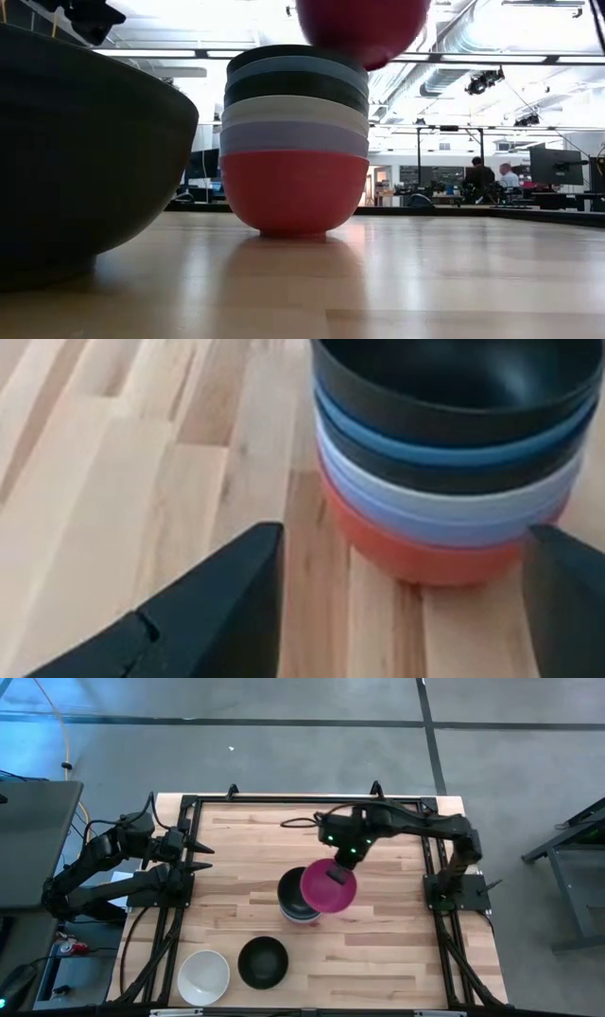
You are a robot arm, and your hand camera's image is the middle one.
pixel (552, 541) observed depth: 9.6 centimeters
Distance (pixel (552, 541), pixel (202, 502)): 40.1 centimeters
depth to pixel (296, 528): 47.2 centimeters
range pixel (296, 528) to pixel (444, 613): 10.9 centimeters
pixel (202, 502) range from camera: 48.4 centimeters
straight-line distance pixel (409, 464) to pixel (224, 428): 23.1 centimeters
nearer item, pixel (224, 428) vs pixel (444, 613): pixel (444, 613)
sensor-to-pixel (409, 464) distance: 33.1 centimeters
